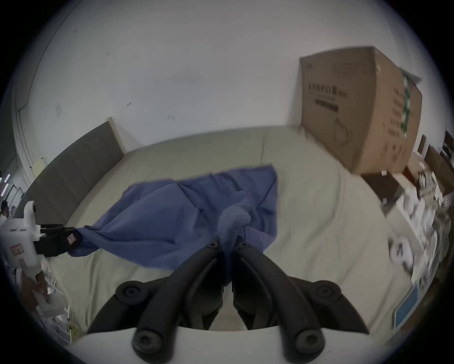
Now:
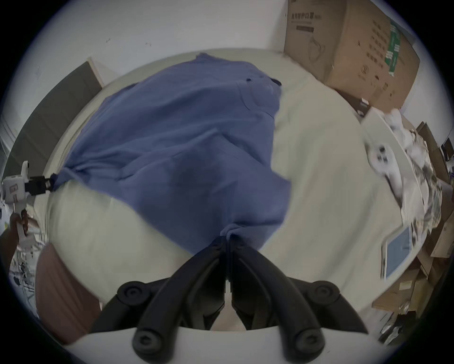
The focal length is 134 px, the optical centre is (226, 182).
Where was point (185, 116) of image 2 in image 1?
hidden
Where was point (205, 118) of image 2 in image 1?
hidden
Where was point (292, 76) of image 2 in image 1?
[331, 180]
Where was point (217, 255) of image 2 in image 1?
on the gripper
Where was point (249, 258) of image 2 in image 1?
on the gripper
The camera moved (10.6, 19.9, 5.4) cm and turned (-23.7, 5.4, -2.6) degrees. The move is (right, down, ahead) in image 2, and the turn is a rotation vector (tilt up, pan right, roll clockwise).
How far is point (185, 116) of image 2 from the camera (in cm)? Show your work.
Match in image 1: hidden, so can't triangulate
Estimated depth ≈ 19.2 cm
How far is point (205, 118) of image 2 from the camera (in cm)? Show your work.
Match in image 1: hidden, so can't triangulate
Estimated depth ≈ 19.1 cm
